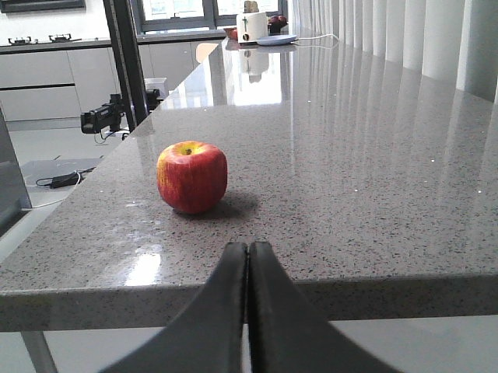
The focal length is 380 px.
Suppose you drive the end effector forward by 9.7 cm. Would you still come up short of the apple? (yes/no)
yes
How far across, left or right, is the apple from the jaws?
The side-to-side move that centers the gripper on the apple is 5.1 cm left.
